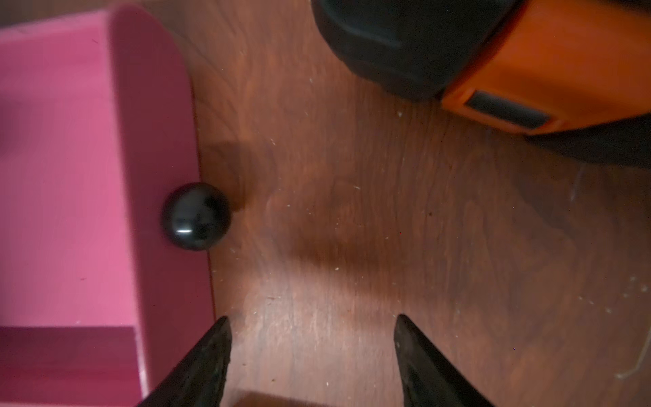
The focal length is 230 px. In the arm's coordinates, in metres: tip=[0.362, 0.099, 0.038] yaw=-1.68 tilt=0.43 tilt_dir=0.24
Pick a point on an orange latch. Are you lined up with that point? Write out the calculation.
Orange latch: pixel (546, 70)
Where the gripper would land: (323, 296)
Gap right in the image ~ 0.058 m
Gap up in the image ~ 0.082 m
Image right, in the arm's axes = (cos(yaw), sin(yaw)) = (cos(-1.68), sin(-1.68)) = (-0.109, -0.994)
Image up, in the arm's axes = (-sin(yaw), cos(yaw)) = (0.994, -0.109)
Move = gap right * image right + gap up * image up = 0.058 * (-0.109, -0.994) + 0.082 * (0.994, -0.109) = (0.075, -0.067) m
Goal = tip + move = (0.362, 0.099) + (0.075, -0.067) = (0.437, 0.032) m
Length of the move = sqrt(0.075**2 + (-0.067)**2) = 0.101 m
Lined up (within 0.02 m)? 0.101 >= 0.02, so no
